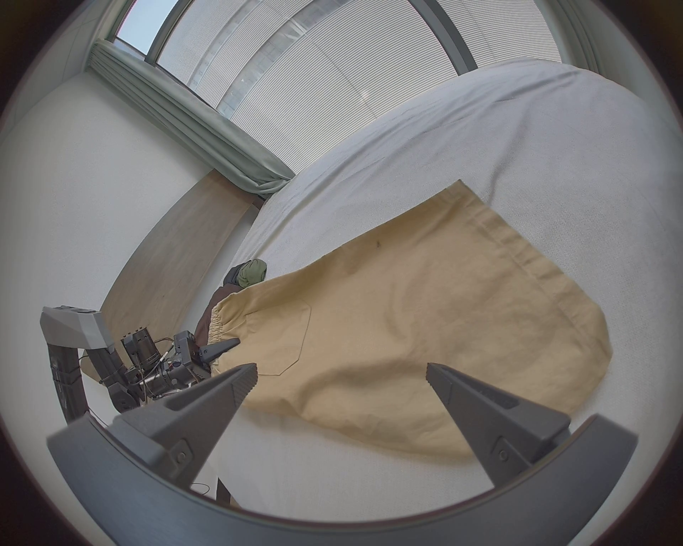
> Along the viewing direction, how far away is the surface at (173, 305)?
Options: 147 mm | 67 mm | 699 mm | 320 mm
699 mm
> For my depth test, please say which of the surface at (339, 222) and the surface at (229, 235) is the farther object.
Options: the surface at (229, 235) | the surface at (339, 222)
the surface at (229, 235)
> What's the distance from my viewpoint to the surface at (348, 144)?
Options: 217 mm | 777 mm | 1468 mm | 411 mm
777 mm
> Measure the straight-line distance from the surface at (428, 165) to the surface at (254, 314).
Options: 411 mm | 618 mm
411 mm
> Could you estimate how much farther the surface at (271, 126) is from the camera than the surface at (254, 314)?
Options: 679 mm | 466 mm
679 mm
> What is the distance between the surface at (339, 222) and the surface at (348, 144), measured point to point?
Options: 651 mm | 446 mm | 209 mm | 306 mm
651 mm
